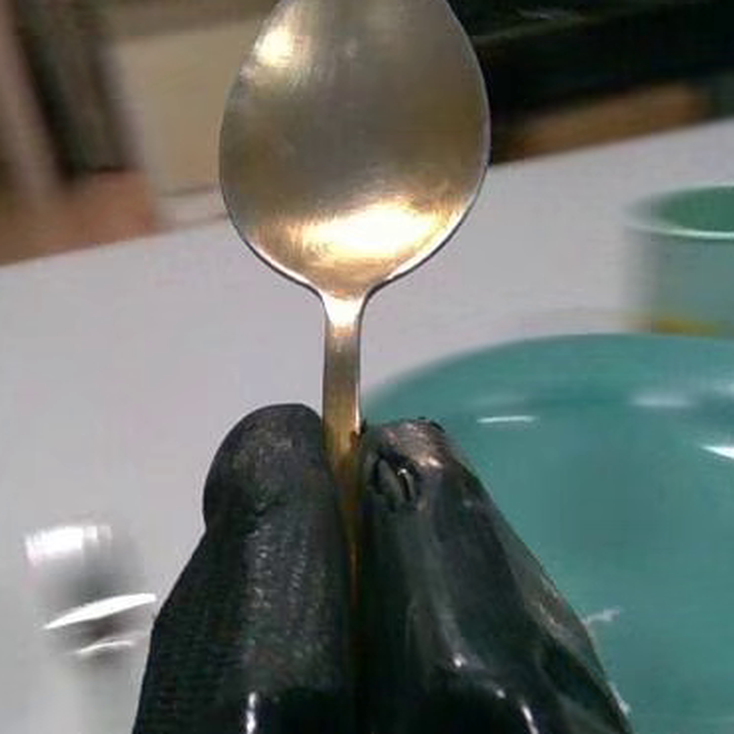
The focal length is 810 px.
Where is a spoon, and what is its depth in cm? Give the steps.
Pixel: (351, 115)
Edges: (221, 179), (426, 258)
Size in pixels = sqrt((426 - 221)^2 + (258 - 179)^2) = 220 px
Real size ≈ 3.4 cm
Depth = focal length * real size / size in pixels = 810 * 3.4 / 220 = 12.5 cm
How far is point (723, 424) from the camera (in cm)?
30.7
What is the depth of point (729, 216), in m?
0.371
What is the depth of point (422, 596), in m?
0.064
